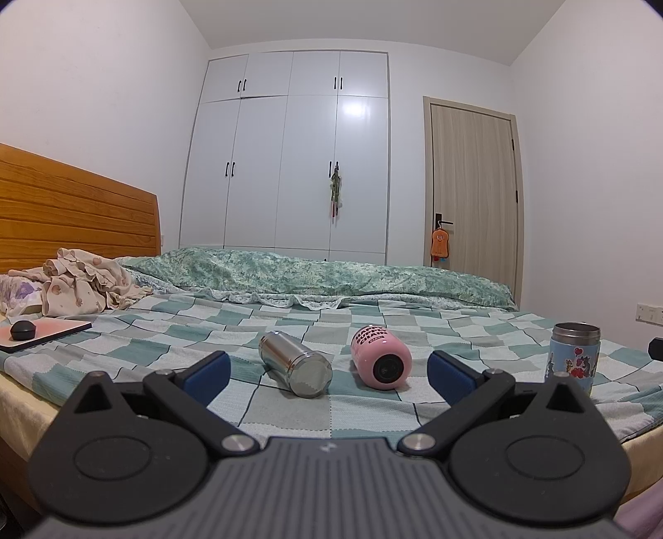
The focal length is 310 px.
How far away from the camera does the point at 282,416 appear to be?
0.335 meters

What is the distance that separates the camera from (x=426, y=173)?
2373mm

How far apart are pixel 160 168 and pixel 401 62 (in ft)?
7.609

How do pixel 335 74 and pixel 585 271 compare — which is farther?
pixel 335 74

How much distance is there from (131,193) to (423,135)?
7.578 feet

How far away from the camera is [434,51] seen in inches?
91.21

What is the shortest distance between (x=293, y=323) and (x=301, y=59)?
263.7 cm

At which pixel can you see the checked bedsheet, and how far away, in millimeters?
(165, 331), 629 millimeters

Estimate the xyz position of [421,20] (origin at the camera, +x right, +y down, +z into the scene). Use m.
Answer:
(0.803, -2.282, 1.966)

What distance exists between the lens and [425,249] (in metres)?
2.394

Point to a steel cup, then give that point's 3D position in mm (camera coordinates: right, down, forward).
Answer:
(295, 364), at (-47, 117, 396)

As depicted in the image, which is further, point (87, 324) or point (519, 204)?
point (519, 204)

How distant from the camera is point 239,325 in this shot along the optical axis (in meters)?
0.813

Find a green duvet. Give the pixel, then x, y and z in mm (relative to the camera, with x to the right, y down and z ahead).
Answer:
(323, 274), at (-36, -8, 1300)

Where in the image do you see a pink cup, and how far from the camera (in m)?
(379, 362), 0.435 m

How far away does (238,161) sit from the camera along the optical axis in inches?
96.44

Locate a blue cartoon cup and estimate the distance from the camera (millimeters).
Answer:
(573, 356), 310 millimeters

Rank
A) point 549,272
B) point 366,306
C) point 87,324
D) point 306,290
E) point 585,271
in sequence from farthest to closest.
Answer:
point 549,272
point 585,271
point 306,290
point 366,306
point 87,324

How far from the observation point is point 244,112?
2428mm

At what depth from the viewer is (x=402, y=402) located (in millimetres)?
366

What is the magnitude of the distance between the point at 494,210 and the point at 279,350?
2.505 m

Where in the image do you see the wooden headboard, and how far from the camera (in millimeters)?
[74, 220], 1161 millimeters

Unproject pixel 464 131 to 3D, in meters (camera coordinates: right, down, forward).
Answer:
(1.172, -1.275, 2.344)
